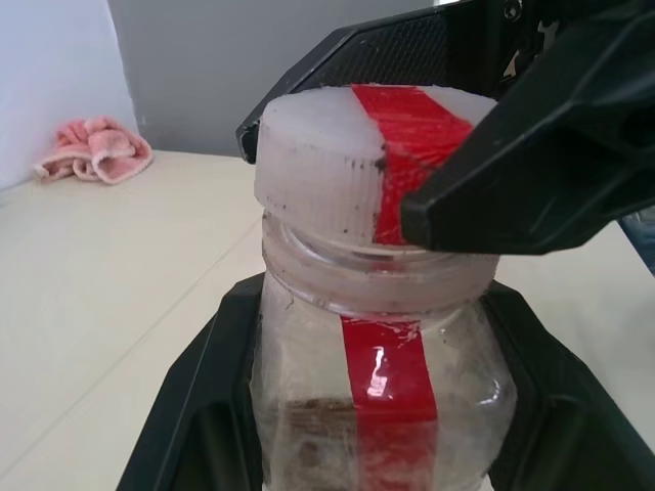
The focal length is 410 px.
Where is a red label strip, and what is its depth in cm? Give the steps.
Location: (379, 348)
Opposite edges: (356, 407), (434, 398)
Apparent size = sqrt((434 - 356)**2 + (407 - 398)**2) = 79 px
Real size ~ 1.1 cm
Distance from the camera = focal length * real size / apparent size = 410 * 1.1 / 79 = 5.7 cm
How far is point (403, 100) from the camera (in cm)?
6.6
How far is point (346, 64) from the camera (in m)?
0.078
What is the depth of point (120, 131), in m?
0.622
